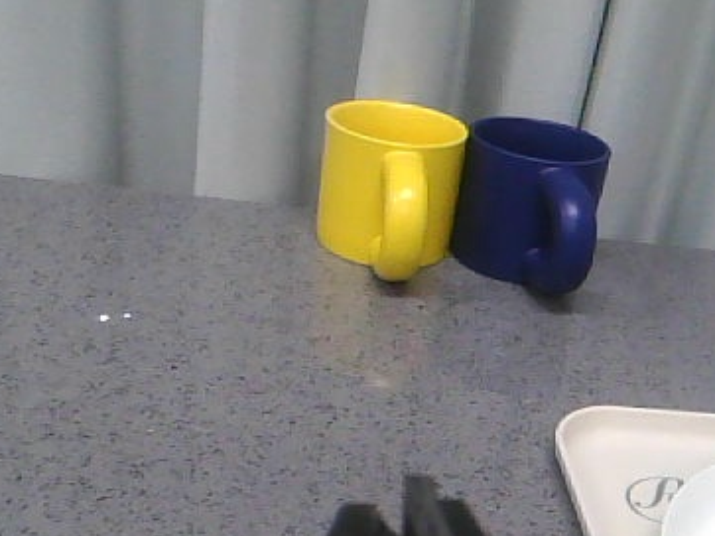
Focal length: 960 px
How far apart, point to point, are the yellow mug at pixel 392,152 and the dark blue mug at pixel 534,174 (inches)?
3.3
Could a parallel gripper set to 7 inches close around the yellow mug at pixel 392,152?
Yes.
